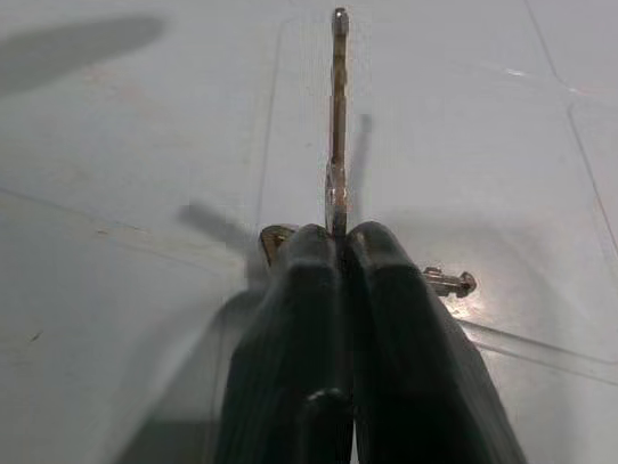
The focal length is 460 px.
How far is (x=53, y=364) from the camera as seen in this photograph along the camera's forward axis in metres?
0.094

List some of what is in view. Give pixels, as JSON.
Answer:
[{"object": "keys", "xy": [336, 121]}]

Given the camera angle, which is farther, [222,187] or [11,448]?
[222,187]

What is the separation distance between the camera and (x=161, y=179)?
0.121m

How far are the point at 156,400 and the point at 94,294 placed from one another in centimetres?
2.7

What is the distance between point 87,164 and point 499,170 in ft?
0.394

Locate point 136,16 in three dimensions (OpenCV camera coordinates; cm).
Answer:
(-5.6, -7.0, 14.8)

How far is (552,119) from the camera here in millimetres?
164

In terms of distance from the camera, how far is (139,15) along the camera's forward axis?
5.85 inches

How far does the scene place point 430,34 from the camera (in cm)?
17.5

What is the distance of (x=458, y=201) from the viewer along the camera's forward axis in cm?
13.6

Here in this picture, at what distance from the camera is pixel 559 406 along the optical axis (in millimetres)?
112

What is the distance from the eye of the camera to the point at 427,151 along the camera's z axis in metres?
0.143

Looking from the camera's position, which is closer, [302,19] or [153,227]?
[153,227]

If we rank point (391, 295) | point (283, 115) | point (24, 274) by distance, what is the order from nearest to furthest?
point (391, 295), point (24, 274), point (283, 115)

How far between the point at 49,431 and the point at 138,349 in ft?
0.068

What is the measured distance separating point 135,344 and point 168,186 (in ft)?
0.128

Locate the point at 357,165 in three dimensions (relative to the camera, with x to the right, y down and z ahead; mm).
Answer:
(14, -19, 135)
